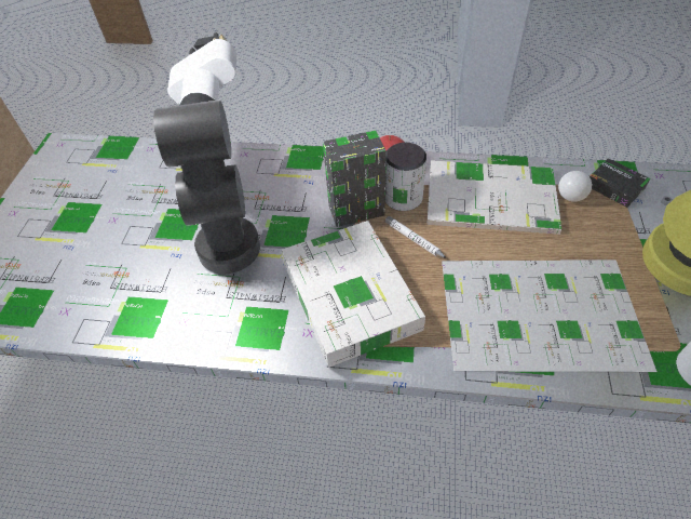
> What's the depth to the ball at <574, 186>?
about 97.4 cm
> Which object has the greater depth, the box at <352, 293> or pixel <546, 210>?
pixel <546, 210>
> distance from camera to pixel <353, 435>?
about 147.3 cm
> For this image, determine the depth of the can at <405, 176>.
about 94.4 cm
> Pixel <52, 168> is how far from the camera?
about 113.9 cm
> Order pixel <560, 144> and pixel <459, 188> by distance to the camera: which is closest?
pixel <459, 188>
